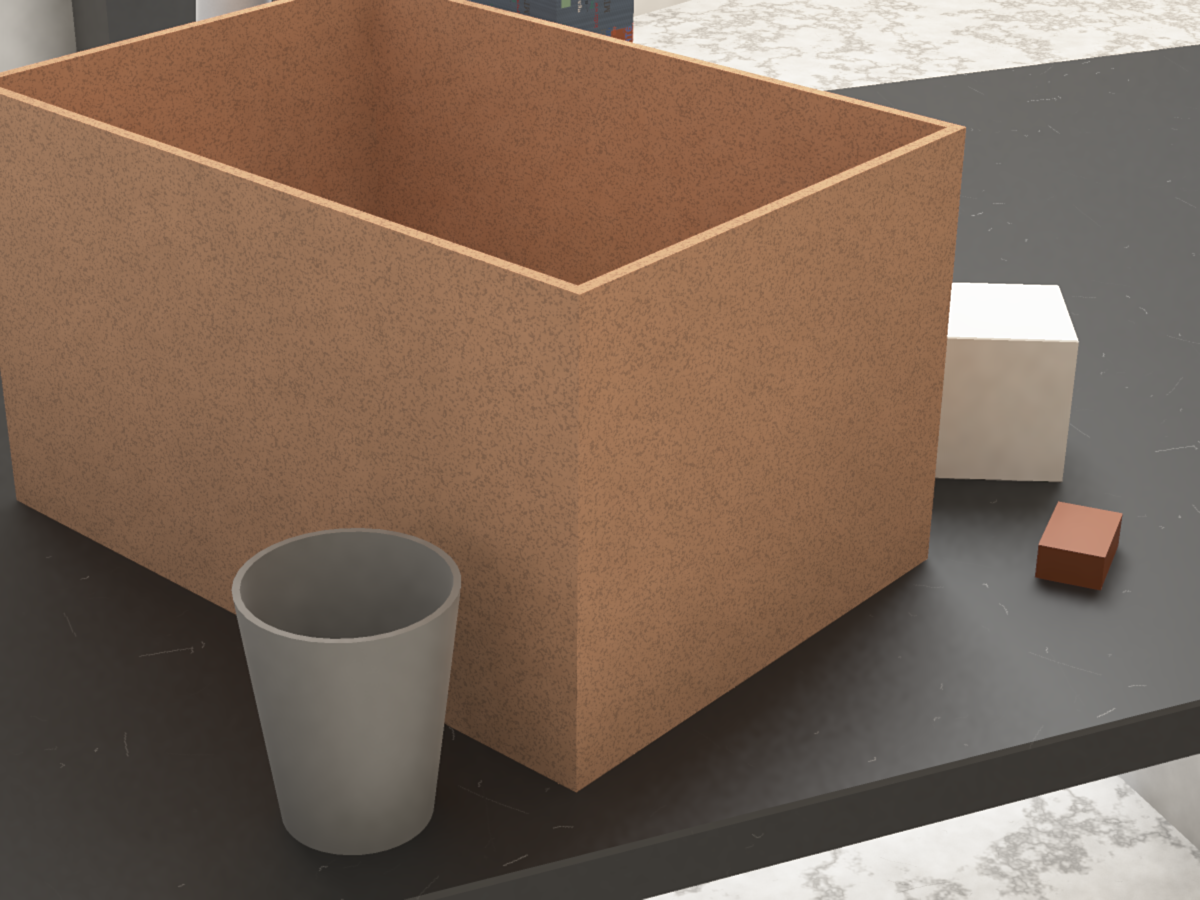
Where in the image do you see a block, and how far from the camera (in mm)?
(1078, 545), 1050 mm

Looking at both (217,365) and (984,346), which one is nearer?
(217,365)

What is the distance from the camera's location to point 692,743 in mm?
930

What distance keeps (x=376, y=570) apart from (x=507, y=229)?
349mm

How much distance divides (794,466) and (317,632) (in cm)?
21.9

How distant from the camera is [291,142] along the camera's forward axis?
46.46 inches

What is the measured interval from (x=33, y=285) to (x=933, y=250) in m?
0.422

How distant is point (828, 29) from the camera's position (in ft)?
15.137

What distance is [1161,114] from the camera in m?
1.702

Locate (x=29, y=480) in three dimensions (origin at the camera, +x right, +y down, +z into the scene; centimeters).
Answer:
(-28.7, 1.5, 110.3)

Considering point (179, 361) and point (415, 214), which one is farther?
point (415, 214)

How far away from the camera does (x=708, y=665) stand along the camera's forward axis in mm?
947

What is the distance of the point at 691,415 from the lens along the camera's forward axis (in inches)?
34.58

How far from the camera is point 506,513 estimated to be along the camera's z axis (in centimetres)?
86.7

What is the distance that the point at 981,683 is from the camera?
97.4cm

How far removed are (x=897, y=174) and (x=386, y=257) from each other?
0.755 ft

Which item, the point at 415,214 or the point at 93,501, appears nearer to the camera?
the point at 93,501

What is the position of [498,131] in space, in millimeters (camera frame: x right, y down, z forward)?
(-54, -169, 1163)
